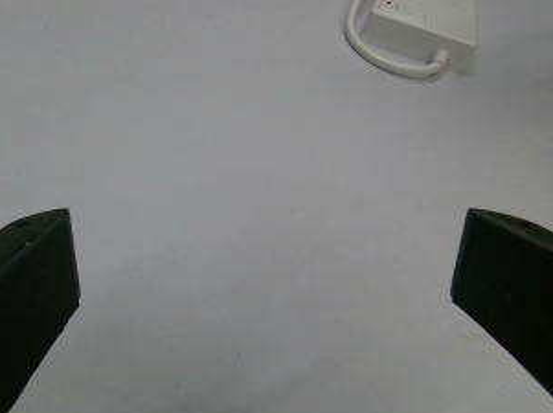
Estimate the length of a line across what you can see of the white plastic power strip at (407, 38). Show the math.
Actual size ≈ 9.6 cm
Opposite edges: (348, 38), (474, 38)
Apparent size = 474 - 348 = 126 px
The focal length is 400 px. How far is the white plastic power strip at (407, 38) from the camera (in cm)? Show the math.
Depth = focal length · actual size / apparent size = 400 · 9.6 / 126 = 30.5 cm
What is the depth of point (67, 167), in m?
0.189
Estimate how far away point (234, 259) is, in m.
0.173
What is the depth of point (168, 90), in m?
0.241
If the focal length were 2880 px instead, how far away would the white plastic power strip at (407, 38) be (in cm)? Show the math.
Depth = focal length · actual size / apparent size = 2880 · 9.6 / 126 = 219.4 cm
